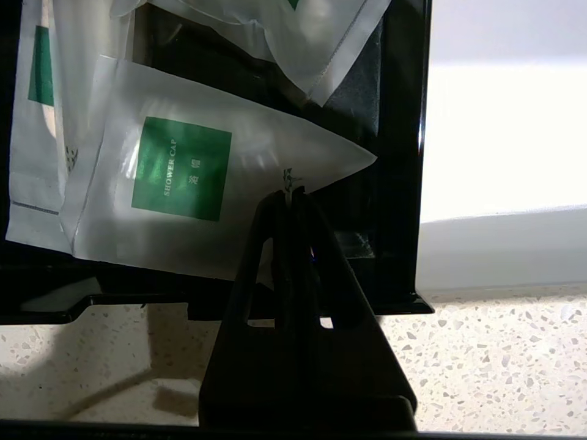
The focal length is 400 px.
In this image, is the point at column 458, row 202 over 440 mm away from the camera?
no
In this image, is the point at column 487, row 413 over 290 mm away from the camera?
no
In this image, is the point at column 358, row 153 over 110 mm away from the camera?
yes
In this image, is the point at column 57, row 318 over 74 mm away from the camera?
yes
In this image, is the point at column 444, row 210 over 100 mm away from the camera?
yes
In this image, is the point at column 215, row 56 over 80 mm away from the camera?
yes
